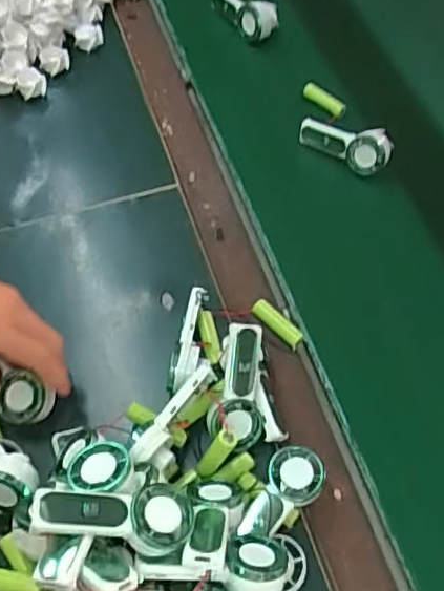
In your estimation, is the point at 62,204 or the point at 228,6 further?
the point at 228,6

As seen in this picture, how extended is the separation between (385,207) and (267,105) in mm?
314

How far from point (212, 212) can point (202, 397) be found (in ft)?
0.69

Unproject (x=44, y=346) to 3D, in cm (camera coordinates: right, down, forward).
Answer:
(-12.7, 3.7, 46.0)

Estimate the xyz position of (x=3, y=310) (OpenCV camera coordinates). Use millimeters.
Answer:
(-154, 11, 454)

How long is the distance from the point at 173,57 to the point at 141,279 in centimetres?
31.7

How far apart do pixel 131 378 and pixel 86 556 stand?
187 mm

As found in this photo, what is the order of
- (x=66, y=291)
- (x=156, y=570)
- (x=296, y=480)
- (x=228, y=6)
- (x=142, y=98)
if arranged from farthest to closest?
(x=228, y=6) > (x=142, y=98) > (x=66, y=291) > (x=296, y=480) > (x=156, y=570)

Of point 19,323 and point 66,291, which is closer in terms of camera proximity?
point 19,323

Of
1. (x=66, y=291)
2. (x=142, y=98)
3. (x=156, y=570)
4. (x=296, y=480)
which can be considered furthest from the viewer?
(x=142, y=98)

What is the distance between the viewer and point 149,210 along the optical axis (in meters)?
0.62

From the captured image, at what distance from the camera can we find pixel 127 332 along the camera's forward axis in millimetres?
553

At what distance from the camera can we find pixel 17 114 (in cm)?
67.9

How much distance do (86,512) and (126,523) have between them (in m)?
0.02

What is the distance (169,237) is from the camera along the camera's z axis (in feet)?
1.97

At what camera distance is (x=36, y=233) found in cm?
60.5

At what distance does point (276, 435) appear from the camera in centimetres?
47.2

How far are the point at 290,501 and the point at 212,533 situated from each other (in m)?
0.06

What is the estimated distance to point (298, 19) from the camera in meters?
0.77

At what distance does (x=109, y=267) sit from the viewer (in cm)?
59.1

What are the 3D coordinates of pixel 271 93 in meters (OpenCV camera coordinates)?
(0.067, -0.271, 0.862)

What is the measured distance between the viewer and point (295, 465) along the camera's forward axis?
0.45 metres

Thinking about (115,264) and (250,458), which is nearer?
(250,458)
